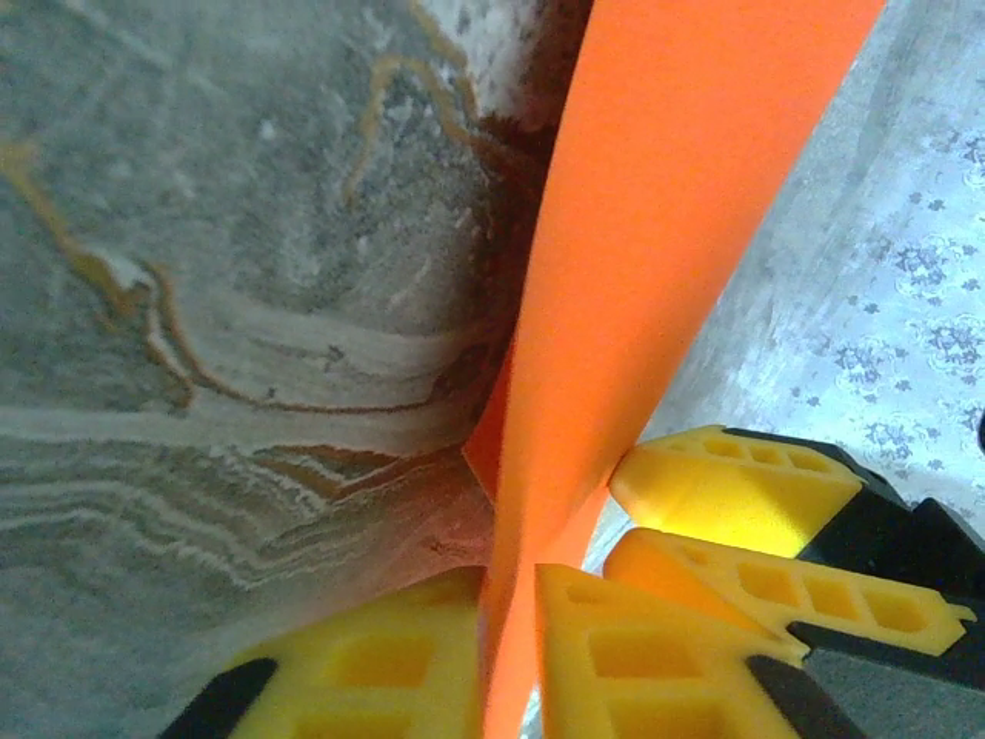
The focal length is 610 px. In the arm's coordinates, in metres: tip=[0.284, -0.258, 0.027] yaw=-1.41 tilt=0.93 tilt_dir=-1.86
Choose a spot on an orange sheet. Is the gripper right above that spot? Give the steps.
Orange sheet: at (699, 99)
Going straight down, the gripper lands at: (442, 543)
Error right in the image: about 0.054 m
Error up in the image: about 0.056 m
Image right, in the arm's axes = (cos(yaw), sin(yaw)) = (cos(-1.41), sin(-1.41)) = (0.160, -0.987)
Image up, in the arm's axes = (-sin(yaw), cos(yaw)) = (0.987, 0.160)
Move = error right * image right + error up * image up = 0.054 * (0.160, -0.987) + 0.056 * (0.987, 0.160) = (0.064, -0.044) m
New position = tip + move = (0.284, -0.258) + (0.064, -0.044) = (0.348, -0.302) m
Length of the move = sqrt(0.064^2 + (-0.044)^2) = 0.078 m
Lined up (within 0.02 m)? 0.078 >= 0.02, so no
